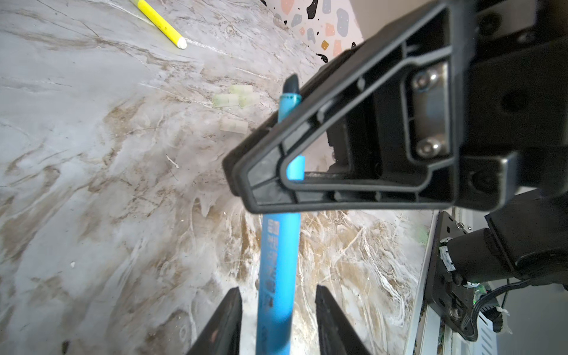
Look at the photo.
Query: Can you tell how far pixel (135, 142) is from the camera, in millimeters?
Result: Approx. 210 mm
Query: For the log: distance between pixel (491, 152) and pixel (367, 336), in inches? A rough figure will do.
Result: Approx. 8 in
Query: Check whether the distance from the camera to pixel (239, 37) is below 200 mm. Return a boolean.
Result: False
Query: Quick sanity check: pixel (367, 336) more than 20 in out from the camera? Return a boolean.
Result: False
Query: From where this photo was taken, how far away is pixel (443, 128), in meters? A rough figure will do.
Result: Approx. 0.07 m
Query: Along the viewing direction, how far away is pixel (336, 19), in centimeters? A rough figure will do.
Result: Approx. 54 cm
